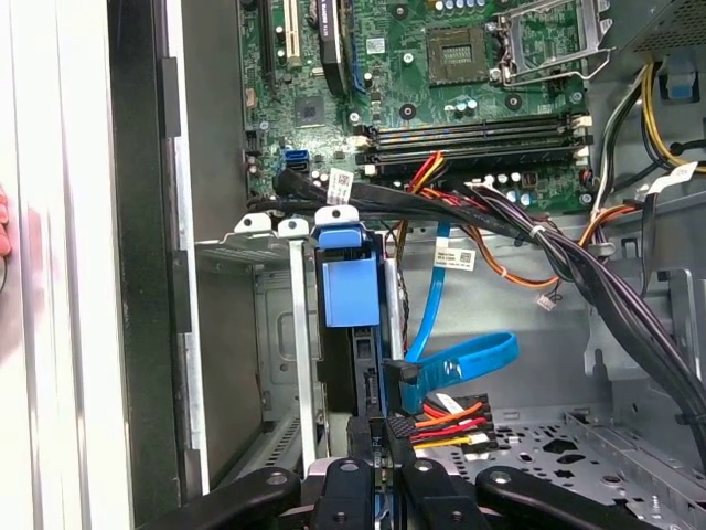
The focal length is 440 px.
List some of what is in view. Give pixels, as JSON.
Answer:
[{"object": "flat blue disk wire", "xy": [463, 358]}]

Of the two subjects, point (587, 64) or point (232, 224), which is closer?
point (232, 224)

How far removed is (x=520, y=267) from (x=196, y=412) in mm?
242

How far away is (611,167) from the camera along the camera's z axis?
0.300 m

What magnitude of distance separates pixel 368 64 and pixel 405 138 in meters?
0.064

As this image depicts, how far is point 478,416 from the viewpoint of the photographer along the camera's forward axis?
0.181 metres

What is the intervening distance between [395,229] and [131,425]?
6.80 inches

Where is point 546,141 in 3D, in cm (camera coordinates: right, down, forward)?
(13.6, -8.9, 30.2)

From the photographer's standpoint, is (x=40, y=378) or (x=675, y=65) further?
(x=40, y=378)

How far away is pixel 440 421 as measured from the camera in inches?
6.67

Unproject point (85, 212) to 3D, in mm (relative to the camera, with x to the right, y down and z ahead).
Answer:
(-214, -46, 350)

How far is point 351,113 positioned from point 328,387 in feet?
0.702

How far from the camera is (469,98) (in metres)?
0.312

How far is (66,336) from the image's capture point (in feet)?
1.145

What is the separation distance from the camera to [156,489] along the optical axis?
16.0 cm

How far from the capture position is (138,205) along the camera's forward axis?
0.163 metres

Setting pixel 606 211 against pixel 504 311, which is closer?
pixel 606 211

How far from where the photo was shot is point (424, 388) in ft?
0.612
